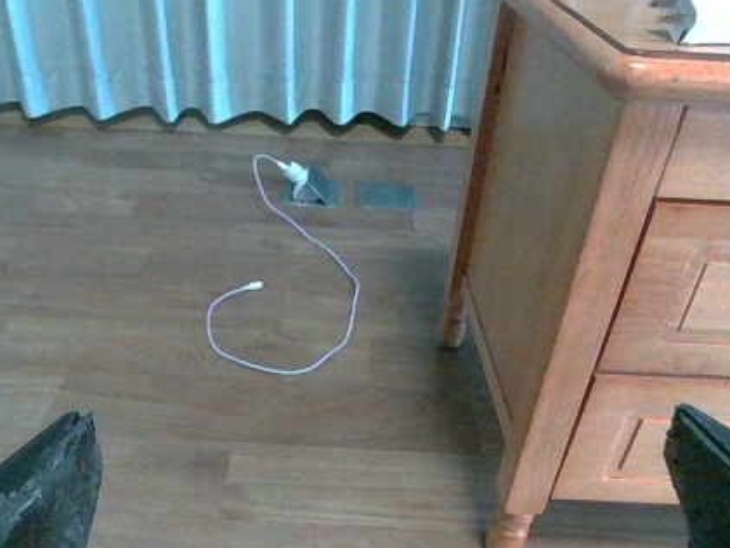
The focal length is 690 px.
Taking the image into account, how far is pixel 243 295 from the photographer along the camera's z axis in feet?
3.68

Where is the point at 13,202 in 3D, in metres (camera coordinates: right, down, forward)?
(-0.717, -0.147, 1.355)

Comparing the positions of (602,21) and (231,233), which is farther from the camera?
(231,233)

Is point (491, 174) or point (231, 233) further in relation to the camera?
point (231, 233)

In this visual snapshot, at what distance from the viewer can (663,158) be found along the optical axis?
1.515 ft

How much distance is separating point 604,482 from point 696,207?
0.28 metres

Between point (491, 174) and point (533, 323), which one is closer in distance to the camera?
point (533, 323)

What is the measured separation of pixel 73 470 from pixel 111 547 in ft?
2.29

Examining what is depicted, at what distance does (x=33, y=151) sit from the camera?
158.1 cm

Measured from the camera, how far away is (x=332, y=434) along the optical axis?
2.835ft

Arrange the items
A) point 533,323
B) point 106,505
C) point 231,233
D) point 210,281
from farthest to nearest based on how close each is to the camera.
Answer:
point 231,233, point 210,281, point 106,505, point 533,323

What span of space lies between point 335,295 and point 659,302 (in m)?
0.67

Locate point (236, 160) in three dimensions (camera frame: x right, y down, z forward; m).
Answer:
(-0.301, -0.264, 1.606)

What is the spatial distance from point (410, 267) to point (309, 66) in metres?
0.76

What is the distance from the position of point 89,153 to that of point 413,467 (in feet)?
3.81

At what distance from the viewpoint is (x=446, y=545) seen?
2.405 ft

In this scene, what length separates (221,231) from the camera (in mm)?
1307

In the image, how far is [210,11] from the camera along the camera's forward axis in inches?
62.92

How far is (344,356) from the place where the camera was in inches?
39.45

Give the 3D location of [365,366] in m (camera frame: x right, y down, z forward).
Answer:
(-0.002, 0.133, 0.986)

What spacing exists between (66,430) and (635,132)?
0.43 metres

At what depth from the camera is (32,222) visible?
1281 mm

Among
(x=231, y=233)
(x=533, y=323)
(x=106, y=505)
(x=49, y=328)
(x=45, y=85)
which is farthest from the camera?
(x=45, y=85)
